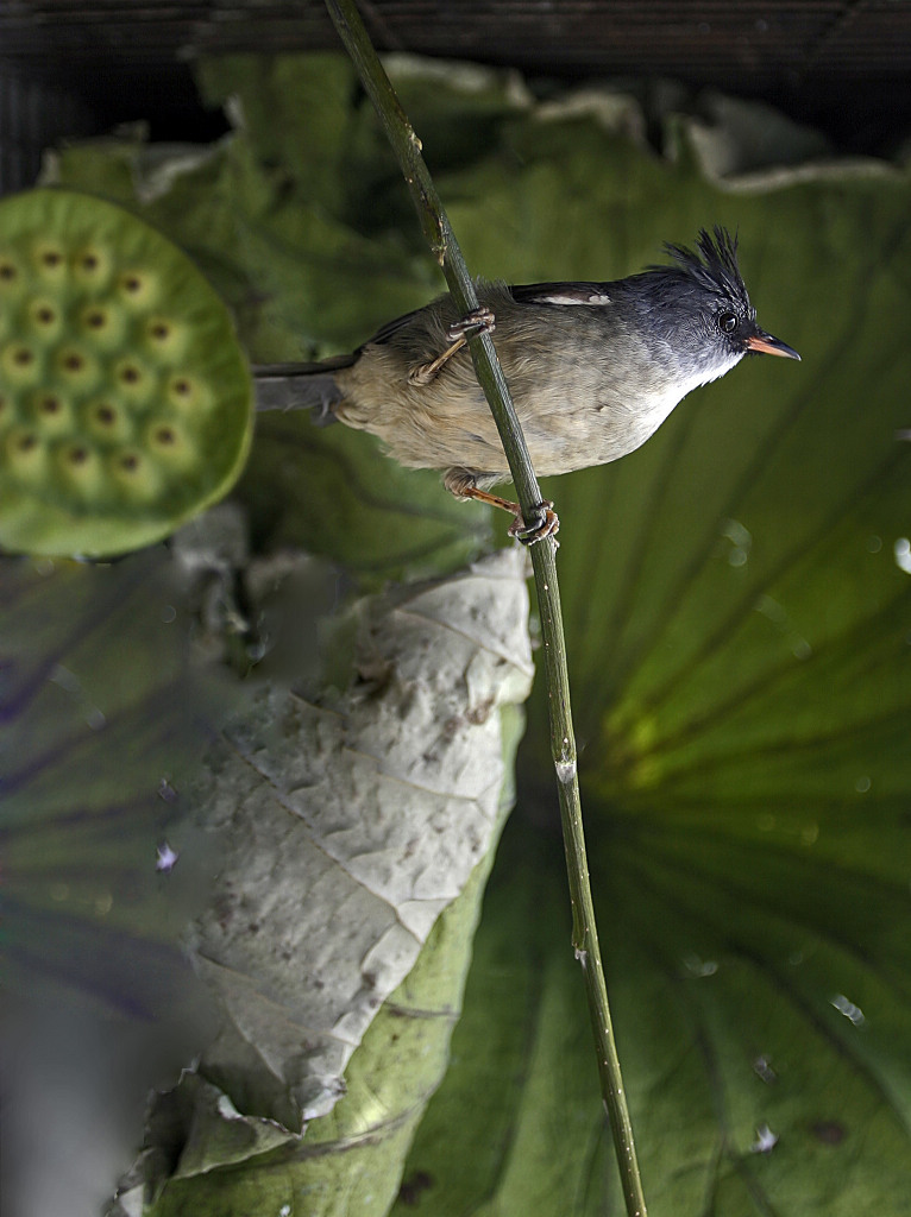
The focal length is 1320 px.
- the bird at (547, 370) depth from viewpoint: 21.1 centimetres
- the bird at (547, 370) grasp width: 4.1 centimetres
